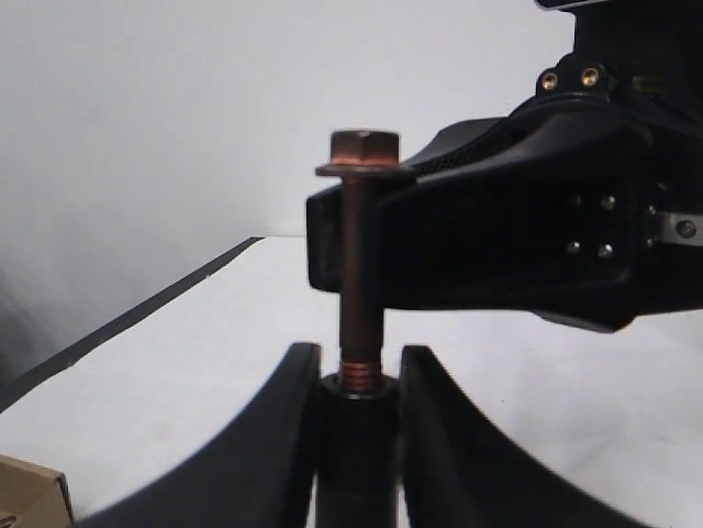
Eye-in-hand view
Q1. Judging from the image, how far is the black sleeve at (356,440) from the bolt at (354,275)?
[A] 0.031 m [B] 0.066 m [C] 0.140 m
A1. A

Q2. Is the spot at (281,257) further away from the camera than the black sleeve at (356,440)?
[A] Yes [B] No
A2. A

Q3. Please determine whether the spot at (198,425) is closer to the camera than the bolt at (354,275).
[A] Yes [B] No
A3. B

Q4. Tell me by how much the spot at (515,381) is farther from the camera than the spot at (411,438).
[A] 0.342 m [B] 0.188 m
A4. A

